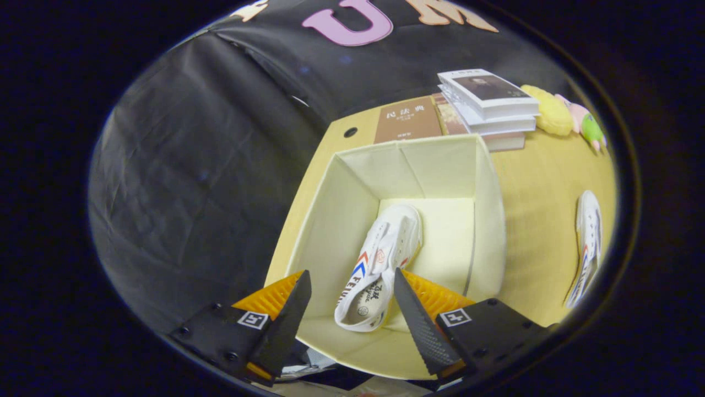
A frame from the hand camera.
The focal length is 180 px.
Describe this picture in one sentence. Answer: A two-jawed gripper is held over an open cream box with a white shoe inside, on a wooden surface with books, plush items and another white shoe nearby.
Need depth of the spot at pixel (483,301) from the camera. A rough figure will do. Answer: approximately 6 cm
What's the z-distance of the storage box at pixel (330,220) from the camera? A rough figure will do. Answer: approximately 25 cm
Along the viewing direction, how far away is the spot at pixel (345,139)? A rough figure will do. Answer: approximately 61 cm
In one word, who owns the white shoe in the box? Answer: Unknown
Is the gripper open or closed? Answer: It is open.
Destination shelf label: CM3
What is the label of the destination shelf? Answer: The destination shelf label is CM3.
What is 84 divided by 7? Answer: It is 12.
